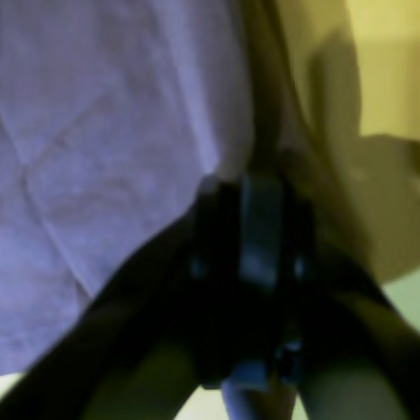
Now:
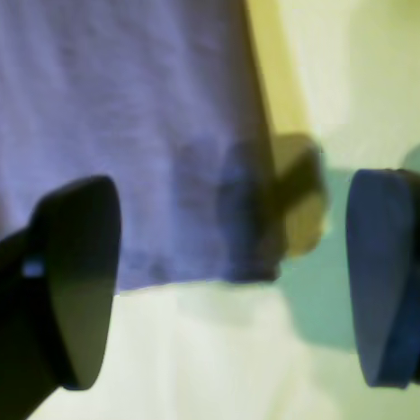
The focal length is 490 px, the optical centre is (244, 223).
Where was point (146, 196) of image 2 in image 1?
[98, 265]
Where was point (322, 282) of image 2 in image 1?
hidden
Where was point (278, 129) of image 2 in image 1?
hidden
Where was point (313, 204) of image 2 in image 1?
hidden
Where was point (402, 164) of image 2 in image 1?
hidden
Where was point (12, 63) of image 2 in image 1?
out of view
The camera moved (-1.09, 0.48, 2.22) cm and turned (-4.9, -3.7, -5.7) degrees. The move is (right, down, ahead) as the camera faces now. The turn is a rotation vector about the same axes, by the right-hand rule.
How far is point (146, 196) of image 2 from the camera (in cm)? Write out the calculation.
Match in image 1: (98, 265)
Lens distortion: small
Corrected for the turn = (98, 265) rotated by (4.9, 3.7, 5.7) degrees = (131, 210)
Disparity in x = 131 - 146 = -15 px
Pixels from centre = 131 - 244 = -113 px
Depth = (focal length * move right - pixels from centre * move ahead) / disparity = (490 * (-1.09) - (-113) * 2.22) / (-15) = (-534.1 - (-250.86)) / (-15) = -283.24 / (-15) = 18.9 cm
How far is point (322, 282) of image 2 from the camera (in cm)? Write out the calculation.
Match in image 1: hidden, so can't triangulate
Depth ~ 18.0 cm
